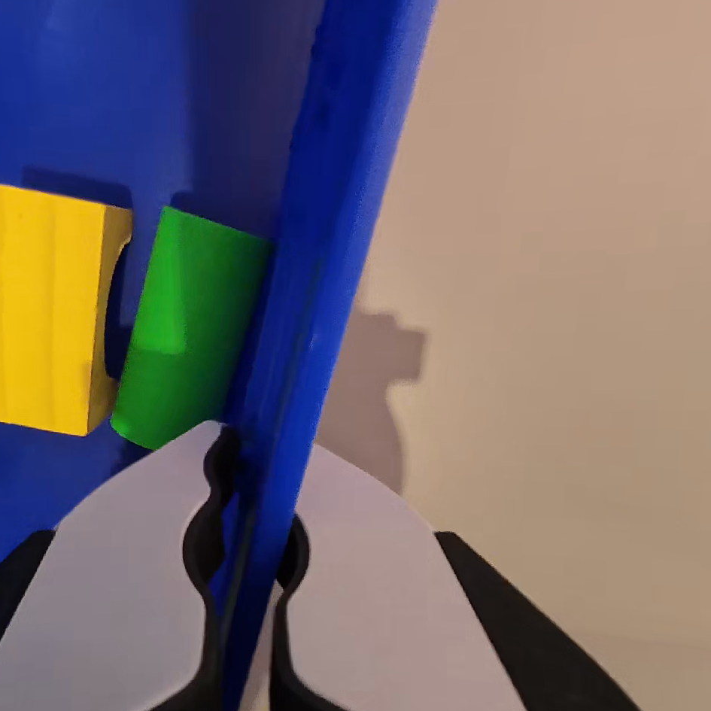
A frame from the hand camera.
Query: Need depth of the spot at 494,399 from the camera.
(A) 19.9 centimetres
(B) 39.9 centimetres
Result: A
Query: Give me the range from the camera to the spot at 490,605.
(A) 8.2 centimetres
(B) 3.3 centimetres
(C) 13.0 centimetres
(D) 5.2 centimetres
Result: A
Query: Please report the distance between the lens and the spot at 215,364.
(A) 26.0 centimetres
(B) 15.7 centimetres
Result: B
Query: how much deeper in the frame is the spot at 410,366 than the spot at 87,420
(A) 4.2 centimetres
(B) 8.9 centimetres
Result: A
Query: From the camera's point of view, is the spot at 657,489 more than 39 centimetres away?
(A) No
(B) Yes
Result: A
